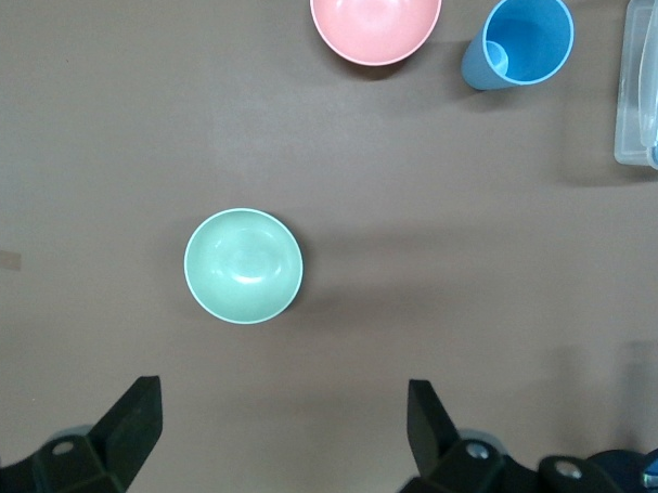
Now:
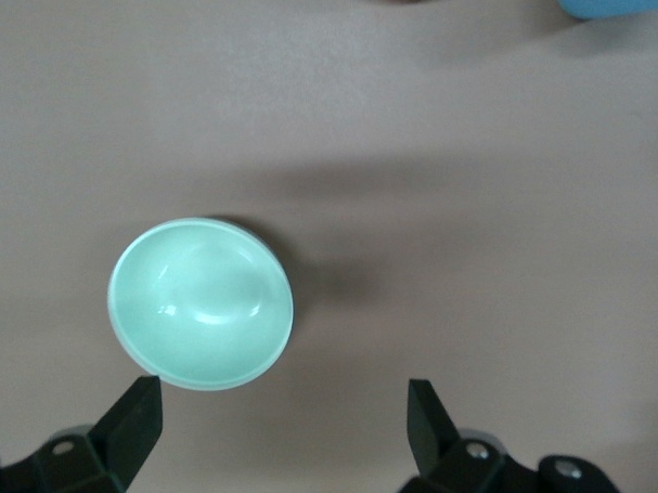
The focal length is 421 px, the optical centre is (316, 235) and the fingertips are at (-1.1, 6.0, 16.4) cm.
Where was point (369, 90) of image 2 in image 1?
[351, 132]
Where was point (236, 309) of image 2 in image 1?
[263, 273]
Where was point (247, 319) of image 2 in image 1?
[270, 279]
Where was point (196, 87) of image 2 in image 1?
[242, 129]
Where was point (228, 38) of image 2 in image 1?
[263, 100]
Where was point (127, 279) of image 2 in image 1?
[196, 247]
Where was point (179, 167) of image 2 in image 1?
[230, 179]
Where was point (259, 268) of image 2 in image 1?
[280, 245]
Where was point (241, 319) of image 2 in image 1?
[266, 279]
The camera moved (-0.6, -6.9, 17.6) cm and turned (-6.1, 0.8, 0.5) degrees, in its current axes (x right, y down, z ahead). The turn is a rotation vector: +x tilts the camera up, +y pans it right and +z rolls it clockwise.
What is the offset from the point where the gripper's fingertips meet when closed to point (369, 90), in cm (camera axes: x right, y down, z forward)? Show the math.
In image 1: (351, 132)
Lens distortion: small
Without the rotation = (351, 132) rotated by (6.1, -0.8, -0.5) degrees = (345, 83)
Parallax in x = 345 − 369 = -24 px
Pixels from centre = 345 − 316 = 29 px
Depth = (focal length × move right − pixels from centre × move ahead) / parallax = (421 × (-0.6) − 29 × 17.6) / (-24) = (-252.6 − 510.4) / (-24) = -763 / (-24) = 31.8 cm
Right of the camera = (x − centre x) × depth / focal length = (369 − 316) × 31.8 / 421 = 4.0 cm
Down from the camera = (y − centre y) × depth / focal length = (90 − 235) × 31.8 / 421 = -11.0 cm
From the fingertips = (right, down, depth) − fingertips = (4.0, -11.0, 31.8) − (-1.1, 6.0, 16.4) = (5.1, -17.0, 15.4) cm
Between the fingers? no
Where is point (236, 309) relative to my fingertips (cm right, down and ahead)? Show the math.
In image 1: (263, 273)
Lens distortion: small
Without the rotation = (263, 273) rotated by (6.1, -0.8, -0.5) degrees = (257, 229)
Parallax in y = 229 − 309 = -80 px
Pixels from centre = 229 − 235 = -6 px
Depth = (focal length × move down − pixels from centre × move ahead) / parallax = (421 × (-6.9) − (-6) × 17.6) / (-80) = (-2904.9 − (-105.6)) / (-80) = -2799.3 / (-80) = 35.0 cm
Right of the camera = (x − centre x) × depth / focal length = (236 − 316) × 35.0 / 421 = -6.7 cm
Down from the camera = (y − centre y) × depth / focal length = (309 − 235) × 35.0 / 421 = 6.2 cm
From the fingertips = (right, down, depth) − fingertips = (-6.7, 6.2, 35.0) − (-1.1, 6.0, 16.4) = (-5.6, 0.2, 18.6) cm
Between the fingers? no
